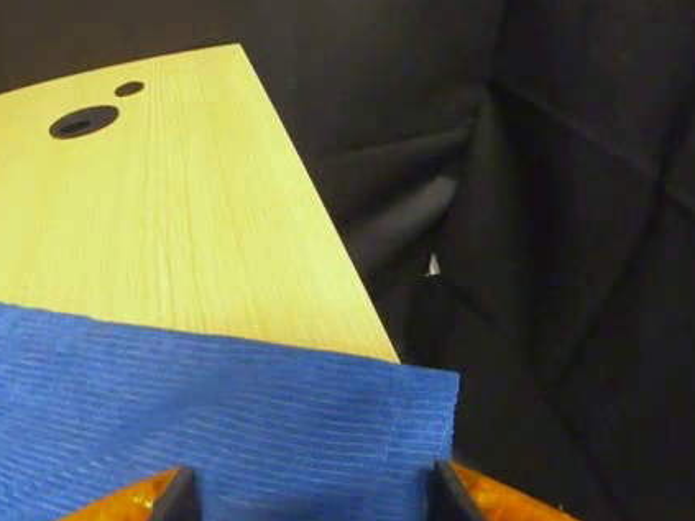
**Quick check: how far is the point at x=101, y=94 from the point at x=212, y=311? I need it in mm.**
310 millimetres

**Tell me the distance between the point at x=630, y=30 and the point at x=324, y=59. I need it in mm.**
321 millimetres

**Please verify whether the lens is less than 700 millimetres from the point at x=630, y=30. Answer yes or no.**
yes

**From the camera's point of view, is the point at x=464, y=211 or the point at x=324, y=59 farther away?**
the point at x=464, y=211

